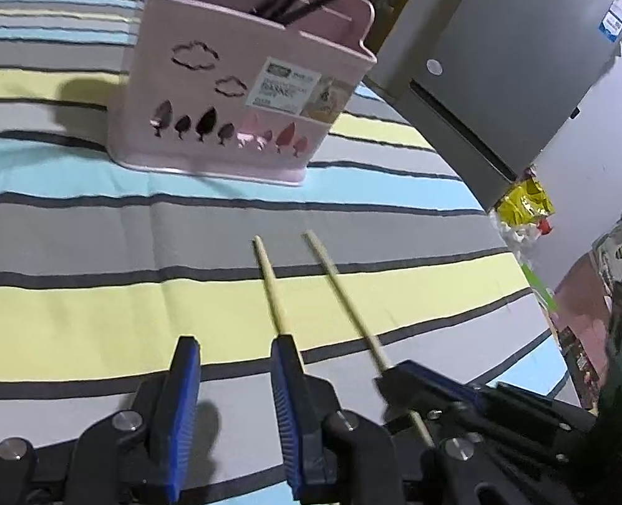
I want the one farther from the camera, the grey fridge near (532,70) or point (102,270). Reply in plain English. Of the grey fridge near (532,70) and point (102,270), the one farther from the camera is the grey fridge near (532,70).
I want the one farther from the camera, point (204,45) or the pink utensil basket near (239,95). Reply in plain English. Of point (204,45) and the pink utensil basket near (239,95), the one farther from the camera is the pink utensil basket near (239,95).
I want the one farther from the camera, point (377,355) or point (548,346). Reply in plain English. Of point (377,355) and point (548,346), the one farther from the camera is point (548,346).
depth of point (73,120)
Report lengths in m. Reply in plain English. The range from the camera to point (73,120) is 0.207 metres.
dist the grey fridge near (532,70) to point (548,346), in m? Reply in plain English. The distance from the grey fridge near (532,70) to point (548,346) is 0.978 metres.
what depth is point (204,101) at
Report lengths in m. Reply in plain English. The distance between the camera and point (204,101) comes out to 0.199 metres.
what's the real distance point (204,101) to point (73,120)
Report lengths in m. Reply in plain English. Straight-line distance, point (204,101) to point (73,120): 0.095 metres.
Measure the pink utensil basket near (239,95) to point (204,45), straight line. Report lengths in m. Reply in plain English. The real-world distance between the pink utensil basket near (239,95) and point (204,45) is approximately 0.039 metres.
